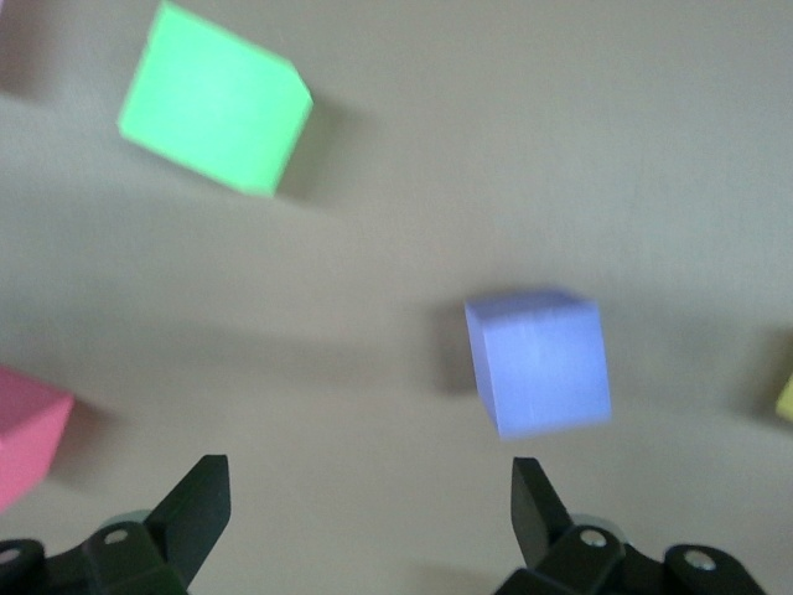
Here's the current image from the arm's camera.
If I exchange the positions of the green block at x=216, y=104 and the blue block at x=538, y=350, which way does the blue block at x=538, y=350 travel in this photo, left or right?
left

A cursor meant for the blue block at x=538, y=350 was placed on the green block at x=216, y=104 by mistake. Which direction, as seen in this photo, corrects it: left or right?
right

